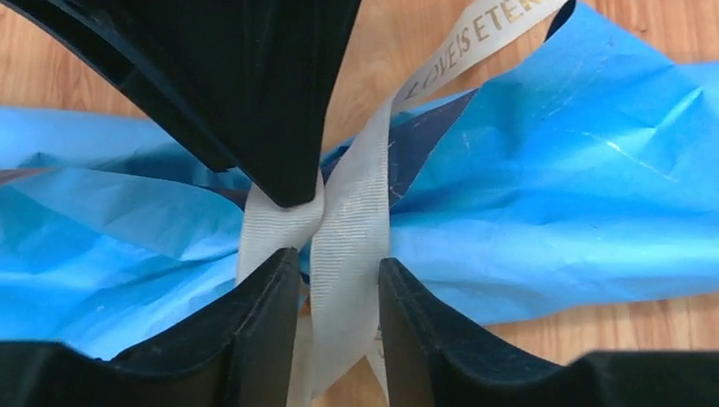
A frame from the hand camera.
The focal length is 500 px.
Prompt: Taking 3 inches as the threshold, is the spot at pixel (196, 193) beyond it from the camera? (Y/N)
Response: Y

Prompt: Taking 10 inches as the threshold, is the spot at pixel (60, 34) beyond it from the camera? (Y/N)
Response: N

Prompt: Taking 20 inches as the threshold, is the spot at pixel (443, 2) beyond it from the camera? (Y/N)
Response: N

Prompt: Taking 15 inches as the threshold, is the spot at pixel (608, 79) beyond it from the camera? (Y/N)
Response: N

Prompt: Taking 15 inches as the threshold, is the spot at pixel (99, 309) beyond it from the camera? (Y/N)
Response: N

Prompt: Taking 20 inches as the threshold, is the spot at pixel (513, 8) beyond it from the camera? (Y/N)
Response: N

